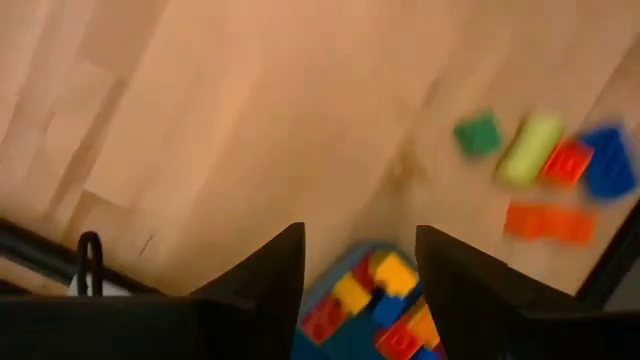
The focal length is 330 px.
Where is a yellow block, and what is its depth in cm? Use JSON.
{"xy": [352, 294], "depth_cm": 27.0}
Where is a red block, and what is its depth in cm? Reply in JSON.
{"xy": [325, 318], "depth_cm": 26.9}
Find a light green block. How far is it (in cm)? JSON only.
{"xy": [543, 128], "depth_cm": 27.2}
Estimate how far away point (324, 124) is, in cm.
29.2
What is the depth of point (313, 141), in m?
0.29
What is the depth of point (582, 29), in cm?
28.7
